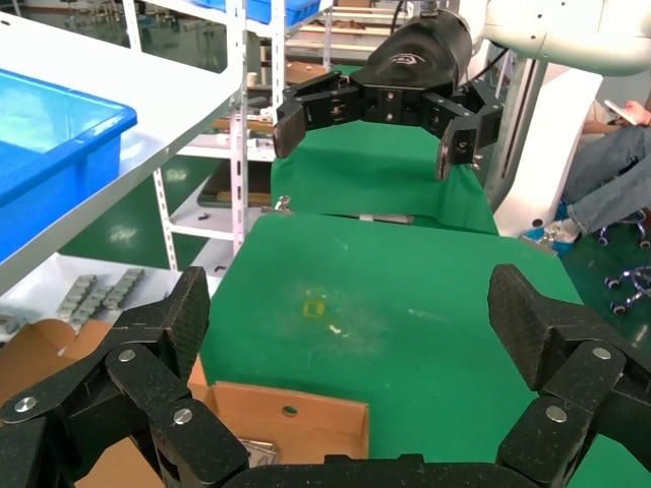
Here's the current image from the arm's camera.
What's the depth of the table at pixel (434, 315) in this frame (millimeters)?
684 mm
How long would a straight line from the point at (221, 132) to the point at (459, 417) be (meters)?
1.323 m
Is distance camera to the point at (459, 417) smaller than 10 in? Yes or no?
no
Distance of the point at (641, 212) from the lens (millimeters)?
2571 mm
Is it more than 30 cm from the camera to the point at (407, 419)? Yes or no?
yes
